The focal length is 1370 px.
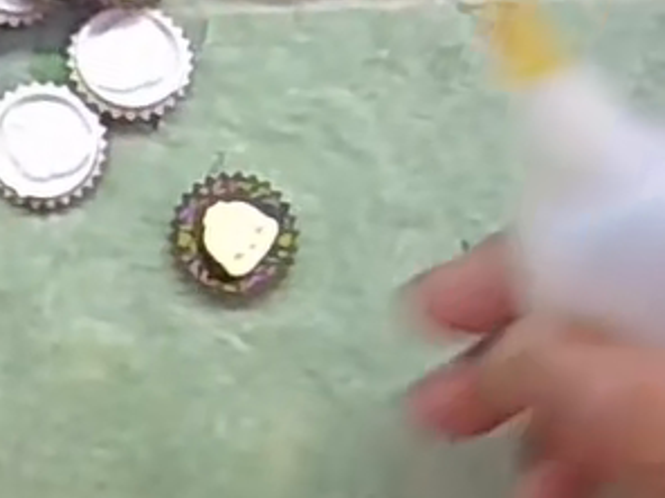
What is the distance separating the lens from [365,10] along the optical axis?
0.329 meters

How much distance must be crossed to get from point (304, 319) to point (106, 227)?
0.050 metres

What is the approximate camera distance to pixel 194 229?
0.310 metres

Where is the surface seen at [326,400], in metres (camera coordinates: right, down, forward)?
(-0.001, 0.035, 0.313)

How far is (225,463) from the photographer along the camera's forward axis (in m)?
0.307

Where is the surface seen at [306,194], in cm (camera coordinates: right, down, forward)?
(-0.6, -1.3, 31.9)

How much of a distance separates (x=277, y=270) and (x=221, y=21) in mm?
61

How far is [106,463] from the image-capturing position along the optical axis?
305 mm

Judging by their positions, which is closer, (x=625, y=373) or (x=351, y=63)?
(x=625, y=373)

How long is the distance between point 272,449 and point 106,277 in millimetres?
54

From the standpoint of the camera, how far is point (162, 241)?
0.312 metres

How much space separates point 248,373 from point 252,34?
0.264 ft

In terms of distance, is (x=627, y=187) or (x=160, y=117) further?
(x=160, y=117)

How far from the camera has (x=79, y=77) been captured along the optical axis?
31.1 cm

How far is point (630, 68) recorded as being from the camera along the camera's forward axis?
338 mm

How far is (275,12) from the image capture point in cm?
32.6

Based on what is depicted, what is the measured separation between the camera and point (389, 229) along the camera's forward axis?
321 millimetres

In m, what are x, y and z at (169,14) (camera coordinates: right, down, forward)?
(-0.038, -0.055, 0.321)

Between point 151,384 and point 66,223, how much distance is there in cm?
4.2

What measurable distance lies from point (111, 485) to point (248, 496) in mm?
31
